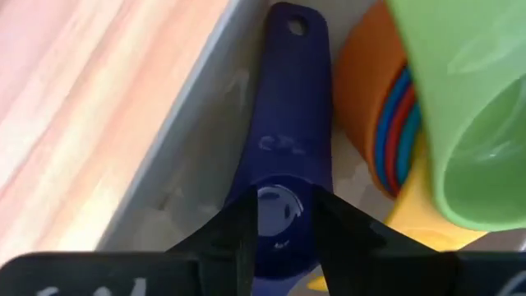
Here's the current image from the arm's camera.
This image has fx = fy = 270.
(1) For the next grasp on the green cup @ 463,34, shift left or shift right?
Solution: Looks like right.
